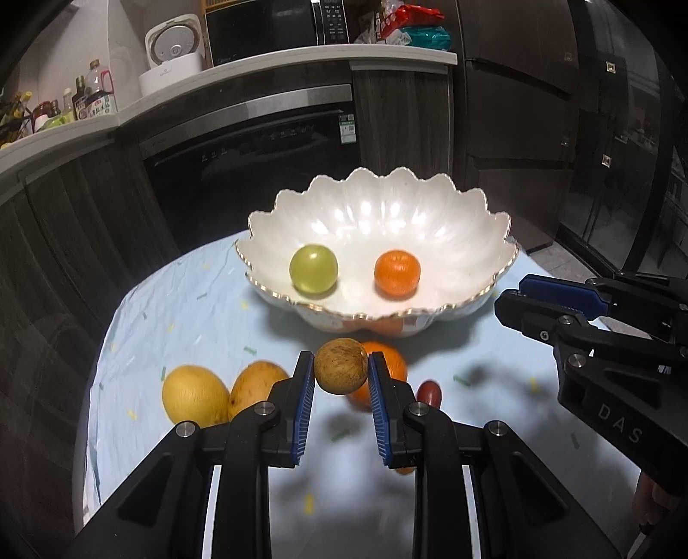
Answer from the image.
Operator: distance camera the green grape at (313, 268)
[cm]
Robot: 24.2cm
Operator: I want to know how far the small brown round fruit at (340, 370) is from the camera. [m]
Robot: 0.108m
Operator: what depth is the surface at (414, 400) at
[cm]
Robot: 8.6cm
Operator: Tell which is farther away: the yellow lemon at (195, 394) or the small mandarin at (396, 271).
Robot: the small mandarin
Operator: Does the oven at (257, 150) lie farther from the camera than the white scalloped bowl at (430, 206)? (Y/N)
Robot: Y
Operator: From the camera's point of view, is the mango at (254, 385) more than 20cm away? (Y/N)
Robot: N
